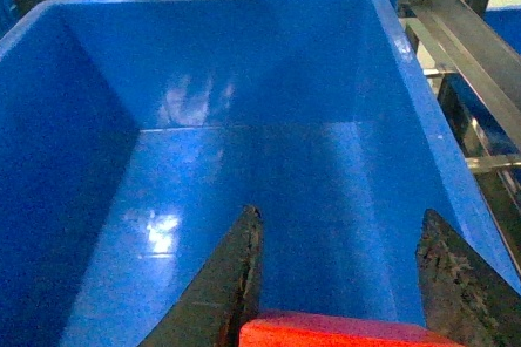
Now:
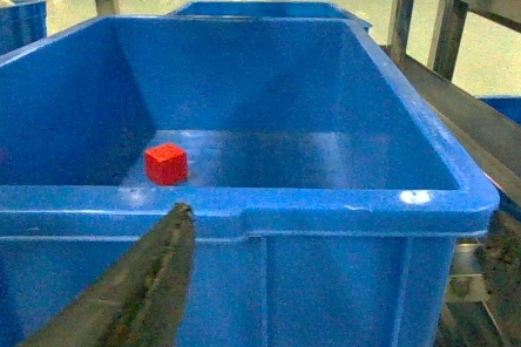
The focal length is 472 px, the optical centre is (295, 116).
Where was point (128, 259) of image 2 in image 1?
on the gripper
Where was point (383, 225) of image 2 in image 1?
out of view
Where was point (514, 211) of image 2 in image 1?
out of view
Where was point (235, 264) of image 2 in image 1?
out of view
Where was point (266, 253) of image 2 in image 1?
out of view
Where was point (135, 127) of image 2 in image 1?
[114, 131]
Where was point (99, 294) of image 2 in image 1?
on the gripper
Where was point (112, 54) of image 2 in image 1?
[69, 53]
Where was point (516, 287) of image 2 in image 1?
on the gripper
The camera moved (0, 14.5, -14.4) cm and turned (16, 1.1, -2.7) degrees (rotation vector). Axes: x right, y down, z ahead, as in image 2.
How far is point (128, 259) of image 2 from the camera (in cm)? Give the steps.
In image 1: it moves with the camera, so can't triangulate
Depth by eye ≈ 7.9 cm
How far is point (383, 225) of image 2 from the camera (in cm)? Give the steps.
In image 1: out of view, so can't triangulate
Depth by eye ≈ 20.3 cm
